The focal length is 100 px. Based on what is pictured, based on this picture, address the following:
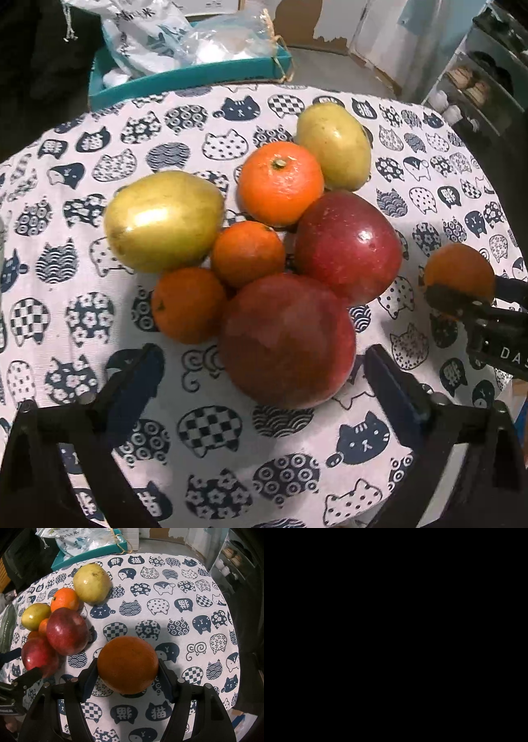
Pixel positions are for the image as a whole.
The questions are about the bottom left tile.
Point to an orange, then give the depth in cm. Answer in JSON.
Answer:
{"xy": [127, 664], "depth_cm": 8.5}

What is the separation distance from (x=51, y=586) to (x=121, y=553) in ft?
0.95

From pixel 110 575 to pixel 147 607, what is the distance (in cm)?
11.4

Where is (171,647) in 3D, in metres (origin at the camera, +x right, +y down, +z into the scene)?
(0.069, 0.021, 0.150)

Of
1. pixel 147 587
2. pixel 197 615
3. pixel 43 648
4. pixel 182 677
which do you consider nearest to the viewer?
pixel 43 648

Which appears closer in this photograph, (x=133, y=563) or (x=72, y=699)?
(x=72, y=699)

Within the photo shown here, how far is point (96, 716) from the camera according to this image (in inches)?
4.37

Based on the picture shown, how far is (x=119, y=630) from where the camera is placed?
0.17 m

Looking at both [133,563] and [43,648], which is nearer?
[43,648]

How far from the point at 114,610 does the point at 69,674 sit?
0.14 meters

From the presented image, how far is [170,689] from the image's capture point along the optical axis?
0.214 ft

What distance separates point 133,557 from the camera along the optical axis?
0.20 m

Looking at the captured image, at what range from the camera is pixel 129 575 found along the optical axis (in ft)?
0.65

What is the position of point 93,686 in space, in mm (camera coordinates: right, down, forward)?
(-32, 48, 83)

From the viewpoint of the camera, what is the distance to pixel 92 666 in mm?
95

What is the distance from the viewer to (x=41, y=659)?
4.11 inches

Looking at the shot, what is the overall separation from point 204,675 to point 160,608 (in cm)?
14.4

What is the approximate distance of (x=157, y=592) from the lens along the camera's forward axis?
0.608ft
